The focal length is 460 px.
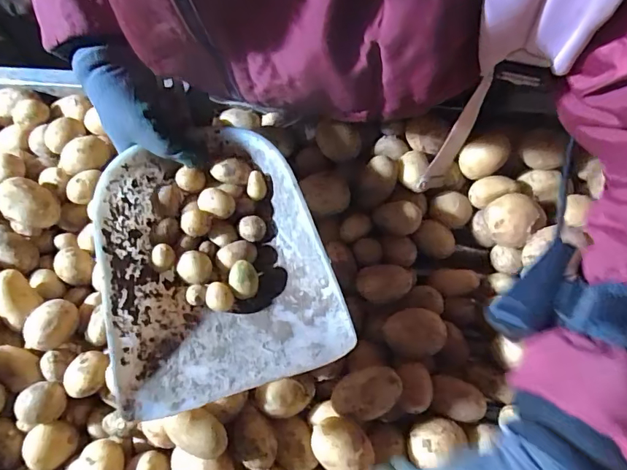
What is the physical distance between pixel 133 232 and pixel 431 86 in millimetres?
295

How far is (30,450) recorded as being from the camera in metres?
0.44

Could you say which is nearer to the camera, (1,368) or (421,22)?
(421,22)

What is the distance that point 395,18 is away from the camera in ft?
0.78

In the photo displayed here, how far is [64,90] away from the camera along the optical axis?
60.3 centimetres

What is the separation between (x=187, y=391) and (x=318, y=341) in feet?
0.36

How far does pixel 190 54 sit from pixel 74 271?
31.4cm

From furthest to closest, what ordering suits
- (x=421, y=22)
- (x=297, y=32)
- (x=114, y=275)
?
1. (x=114, y=275)
2. (x=297, y=32)
3. (x=421, y=22)

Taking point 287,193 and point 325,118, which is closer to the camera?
point 287,193

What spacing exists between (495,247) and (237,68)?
32.8 centimetres

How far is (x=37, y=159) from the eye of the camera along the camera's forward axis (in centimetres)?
59.6

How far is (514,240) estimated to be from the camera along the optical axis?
18.25 inches

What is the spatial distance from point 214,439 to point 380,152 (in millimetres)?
343

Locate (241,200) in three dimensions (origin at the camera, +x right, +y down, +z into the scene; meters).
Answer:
(-0.070, -0.034, 0.453)

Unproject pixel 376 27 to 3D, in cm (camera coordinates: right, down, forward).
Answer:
(3.4, -11.3, 25.1)

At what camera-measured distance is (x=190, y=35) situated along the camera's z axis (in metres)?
0.30

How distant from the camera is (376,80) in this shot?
0.980ft

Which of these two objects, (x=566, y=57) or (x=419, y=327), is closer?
(x=566, y=57)

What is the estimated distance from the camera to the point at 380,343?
0.47m

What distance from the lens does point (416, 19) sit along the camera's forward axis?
0.762 feet

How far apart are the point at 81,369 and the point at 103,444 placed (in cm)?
7.2

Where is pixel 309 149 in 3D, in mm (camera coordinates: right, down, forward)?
(-4, -101, 549)

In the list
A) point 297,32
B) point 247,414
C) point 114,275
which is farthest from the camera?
point 247,414
